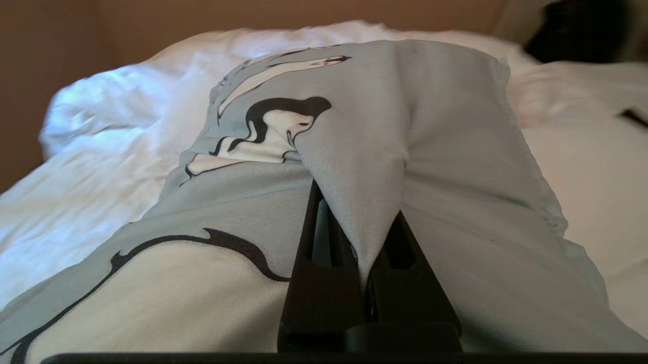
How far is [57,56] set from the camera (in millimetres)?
1792

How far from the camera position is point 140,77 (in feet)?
3.397

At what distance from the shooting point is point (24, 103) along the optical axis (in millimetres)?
1632

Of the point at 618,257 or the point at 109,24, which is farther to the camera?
the point at 109,24

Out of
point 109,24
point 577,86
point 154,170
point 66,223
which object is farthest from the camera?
point 109,24

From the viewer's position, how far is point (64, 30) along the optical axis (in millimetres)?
1821

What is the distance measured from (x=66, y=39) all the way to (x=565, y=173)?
2419 millimetres

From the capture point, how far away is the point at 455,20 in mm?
1957

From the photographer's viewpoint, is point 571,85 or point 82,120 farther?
point 571,85

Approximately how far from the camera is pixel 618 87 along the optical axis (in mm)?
1238

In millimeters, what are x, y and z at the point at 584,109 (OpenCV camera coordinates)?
(899, -254, 1117)

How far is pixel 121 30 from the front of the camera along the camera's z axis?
212.7cm

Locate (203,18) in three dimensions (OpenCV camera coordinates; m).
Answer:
(-0.762, -1.029, 2.037)

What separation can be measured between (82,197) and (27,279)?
0.784 feet

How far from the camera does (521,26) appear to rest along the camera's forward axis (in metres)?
1.892

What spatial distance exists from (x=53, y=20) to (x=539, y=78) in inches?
95.17

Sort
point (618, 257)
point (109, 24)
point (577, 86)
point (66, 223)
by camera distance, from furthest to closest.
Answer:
point (109, 24), point (577, 86), point (66, 223), point (618, 257)

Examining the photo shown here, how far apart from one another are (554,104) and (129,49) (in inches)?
97.35

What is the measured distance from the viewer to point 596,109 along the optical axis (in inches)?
43.61

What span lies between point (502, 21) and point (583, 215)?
1.780m

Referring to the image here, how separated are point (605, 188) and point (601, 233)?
10.4 cm

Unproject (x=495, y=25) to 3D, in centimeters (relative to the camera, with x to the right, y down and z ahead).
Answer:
(103.5, -95.9, 196.3)

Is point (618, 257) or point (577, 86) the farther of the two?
point (577, 86)
